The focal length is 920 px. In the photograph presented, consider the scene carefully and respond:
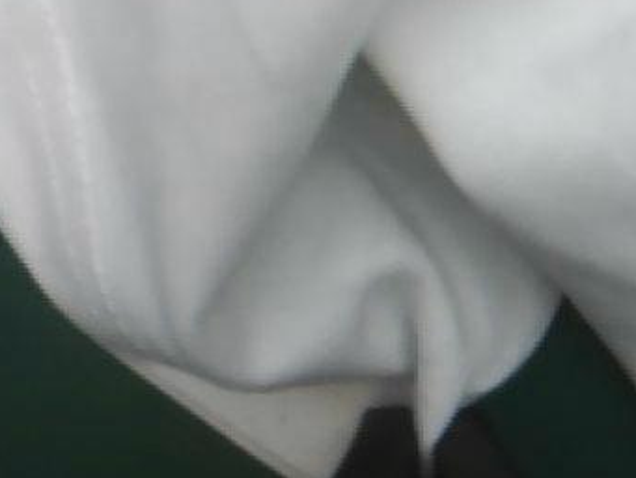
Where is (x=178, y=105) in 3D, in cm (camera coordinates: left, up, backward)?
(1.5, 1.5, -10.3)

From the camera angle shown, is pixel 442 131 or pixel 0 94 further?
pixel 0 94

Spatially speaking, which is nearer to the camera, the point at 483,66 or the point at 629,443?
the point at 483,66

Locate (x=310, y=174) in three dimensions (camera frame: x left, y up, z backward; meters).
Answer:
(0.001, 0.007, -0.107)

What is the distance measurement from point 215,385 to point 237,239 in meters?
0.020

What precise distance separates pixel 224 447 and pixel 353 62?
0.054 metres

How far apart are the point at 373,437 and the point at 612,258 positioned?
0.118 feet

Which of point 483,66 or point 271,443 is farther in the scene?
point 271,443

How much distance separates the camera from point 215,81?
0.100 metres

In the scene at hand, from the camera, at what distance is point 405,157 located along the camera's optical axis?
103mm

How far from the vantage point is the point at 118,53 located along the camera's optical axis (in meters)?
0.106

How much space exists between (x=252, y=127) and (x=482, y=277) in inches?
1.23

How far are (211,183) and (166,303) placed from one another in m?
0.016

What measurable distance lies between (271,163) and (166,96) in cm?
1.4

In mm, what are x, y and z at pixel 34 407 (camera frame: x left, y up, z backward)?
(37, -22, -127)

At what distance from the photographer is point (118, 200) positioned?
110 millimetres

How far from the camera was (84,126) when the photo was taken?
110 mm

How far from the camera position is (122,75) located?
106 mm

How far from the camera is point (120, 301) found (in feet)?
0.369

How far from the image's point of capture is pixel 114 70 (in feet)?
0.349

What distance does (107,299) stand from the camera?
113 millimetres
